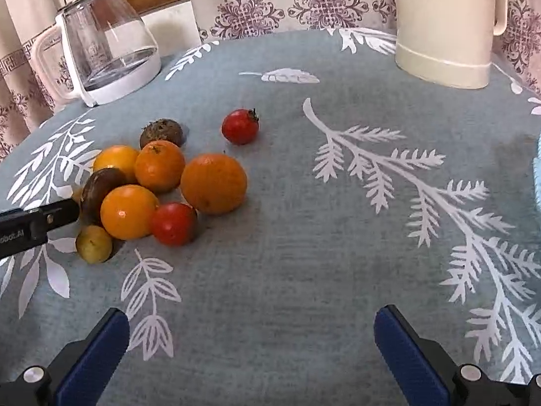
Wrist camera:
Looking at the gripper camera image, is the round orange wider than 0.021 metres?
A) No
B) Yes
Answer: B)
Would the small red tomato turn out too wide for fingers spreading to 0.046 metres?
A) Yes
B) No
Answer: B)
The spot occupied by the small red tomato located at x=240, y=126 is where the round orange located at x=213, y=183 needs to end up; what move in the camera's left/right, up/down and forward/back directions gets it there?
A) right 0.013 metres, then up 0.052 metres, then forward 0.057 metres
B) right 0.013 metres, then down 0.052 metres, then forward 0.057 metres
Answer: A)
